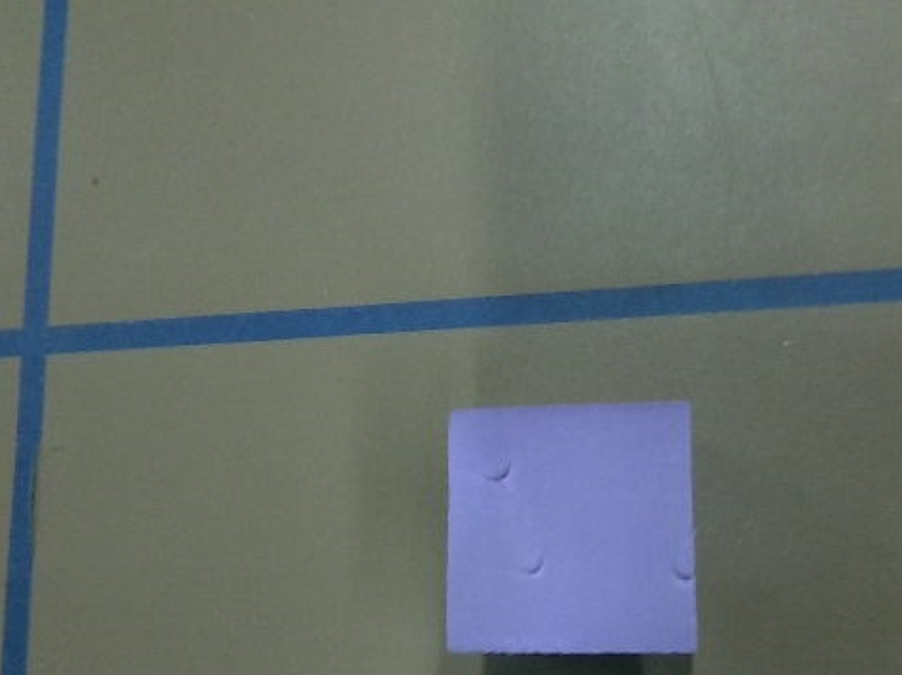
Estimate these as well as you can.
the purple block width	60 mm
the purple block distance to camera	213 mm
